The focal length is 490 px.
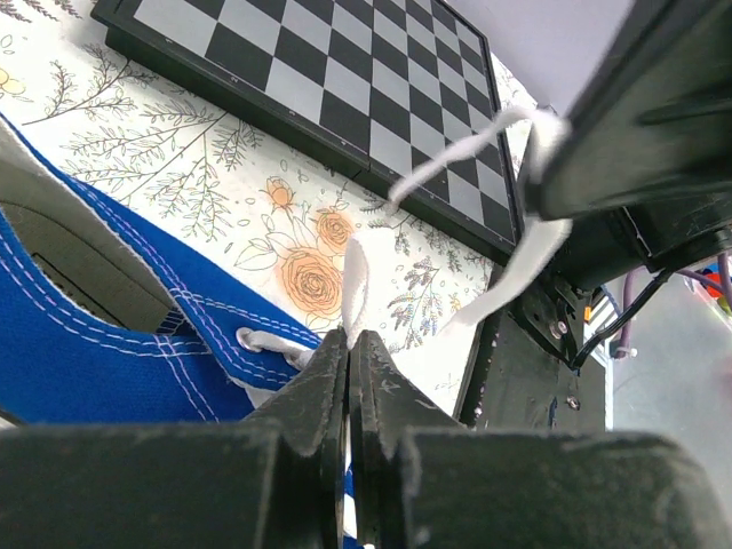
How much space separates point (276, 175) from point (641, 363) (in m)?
0.385

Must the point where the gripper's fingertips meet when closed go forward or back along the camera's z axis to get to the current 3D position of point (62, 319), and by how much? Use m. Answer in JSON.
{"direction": "back", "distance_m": 0.026}

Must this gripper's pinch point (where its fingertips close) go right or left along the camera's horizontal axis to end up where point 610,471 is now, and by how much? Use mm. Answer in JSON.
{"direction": "right", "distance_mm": 19}

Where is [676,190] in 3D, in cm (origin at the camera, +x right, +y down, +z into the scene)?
(9.1, -2.5, 14.4)

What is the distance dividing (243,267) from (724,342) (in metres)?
0.683

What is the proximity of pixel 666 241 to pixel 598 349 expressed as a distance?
0.388ft

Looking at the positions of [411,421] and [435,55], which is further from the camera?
[435,55]

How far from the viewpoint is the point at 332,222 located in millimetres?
289

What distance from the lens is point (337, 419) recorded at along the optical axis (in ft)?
0.268

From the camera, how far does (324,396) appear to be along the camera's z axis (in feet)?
0.298

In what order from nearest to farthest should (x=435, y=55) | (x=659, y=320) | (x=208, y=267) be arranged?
(x=208, y=267) < (x=435, y=55) < (x=659, y=320)

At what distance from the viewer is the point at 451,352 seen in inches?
11.93

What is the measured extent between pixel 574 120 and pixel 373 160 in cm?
17.8

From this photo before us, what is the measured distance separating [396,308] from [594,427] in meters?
0.186

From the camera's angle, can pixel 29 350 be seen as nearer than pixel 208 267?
Yes

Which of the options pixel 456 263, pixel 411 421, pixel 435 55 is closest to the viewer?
pixel 411 421

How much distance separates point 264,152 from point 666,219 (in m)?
0.268

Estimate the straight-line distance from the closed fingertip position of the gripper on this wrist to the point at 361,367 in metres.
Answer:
0.041

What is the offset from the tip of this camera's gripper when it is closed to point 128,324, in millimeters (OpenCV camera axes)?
(-85, -2, 33)

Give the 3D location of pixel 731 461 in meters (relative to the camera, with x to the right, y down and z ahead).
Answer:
(0.367, 0.188, 0.488)

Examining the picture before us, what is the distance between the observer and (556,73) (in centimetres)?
63.5

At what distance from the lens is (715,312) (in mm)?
682

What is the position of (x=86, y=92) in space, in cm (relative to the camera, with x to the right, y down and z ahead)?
(-13.0, -8.5, 22.6)

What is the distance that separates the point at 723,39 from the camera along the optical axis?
5.06 inches

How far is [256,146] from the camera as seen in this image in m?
0.279

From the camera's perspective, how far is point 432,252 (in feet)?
1.110
